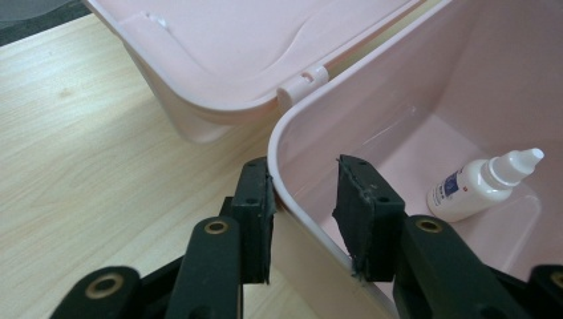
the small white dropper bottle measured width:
3.0cm
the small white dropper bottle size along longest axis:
8.0cm
